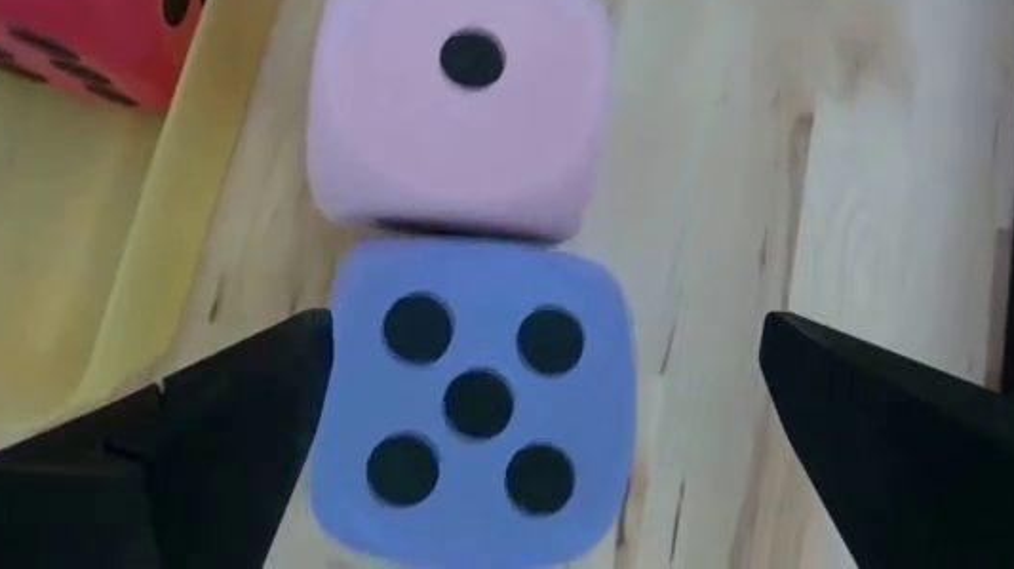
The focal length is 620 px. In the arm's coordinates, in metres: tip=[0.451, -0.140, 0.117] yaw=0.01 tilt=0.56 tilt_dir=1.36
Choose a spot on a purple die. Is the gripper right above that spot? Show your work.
Purple die: at (476, 398)
Where the gripper would land: (513, 335)
Error right in the image ≈ -0.009 m
Error up in the image ≈ -0.016 m
Image right, in the arm's axes = (cos(yaw), sin(yaw)) = (cos(0.01), sin(0.01)) = (1.000, 0.010)
Image up, in the arm's axes = (-sin(yaw), cos(yaw)) = (-0.010, 1.000)
Move = error right × image right + error up × image up = -0.009 × (1.000, 0.010) + (-0.016) × (-0.010, 1.000) = (-0.009, -0.016) m
New position = tip + move = (0.451, -0.140) + (-0.009, -0.016) = (0.442, -0.156) m
Distance to move = √((-0.009)² + (-0.016)²) = 0.018 m
Lined up (within 0.02 m)? 0.018 < 0.02, so yes
